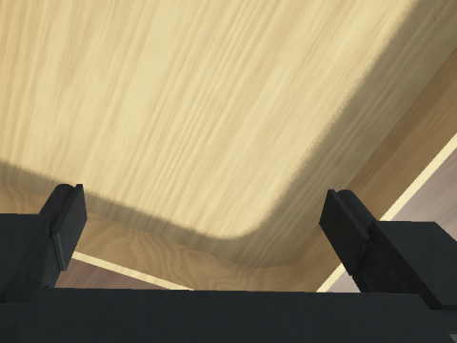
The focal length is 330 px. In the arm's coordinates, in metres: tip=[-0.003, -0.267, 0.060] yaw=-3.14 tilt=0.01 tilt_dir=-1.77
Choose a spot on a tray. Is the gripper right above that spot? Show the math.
Tray: pixel (196, 122)
Where the gripper would land: (194, 114)
Error right in the image ≈ 0.002 m
Error up in the image ≈ -0.005 m
Image right, in the arm's axes = (cos(yaw), sin(yaw)) = (cos(-3.14), sin(-3.14)) = (-1.000, -0.002)
Image up, in the arm's axes = (-sin(yaw), cos(yaw)) = (0.002, -1.000)
Move = error right × image right + error up × image up = 0.002 × (-1.000, -0.002) + (-0.005) × (0.002, -1.000) = (-0.002, 0.005) m
Goal = tip + move = (-0.003, -0.267) + (-0.002, 0.005) = (-0.005, -0.262) m
Distance to move = √((-0.002)² + 0.005²) = 0.005 m
Lined up (within 0.02 m)? 0.005 < 0.02, so yes
